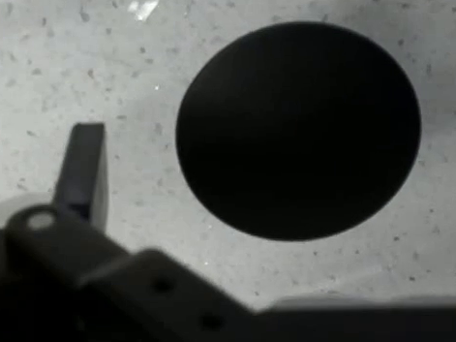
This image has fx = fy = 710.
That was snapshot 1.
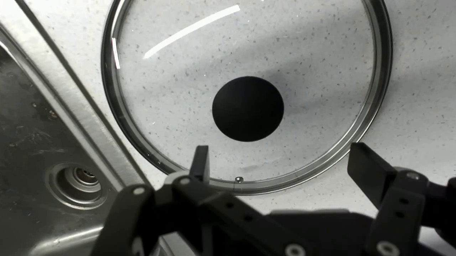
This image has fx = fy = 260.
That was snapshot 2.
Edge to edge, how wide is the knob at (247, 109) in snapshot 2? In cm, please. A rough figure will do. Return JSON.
{"answer_cm": 6}
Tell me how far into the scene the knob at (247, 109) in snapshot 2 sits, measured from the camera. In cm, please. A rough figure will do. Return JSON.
{"answer_cm": 21}
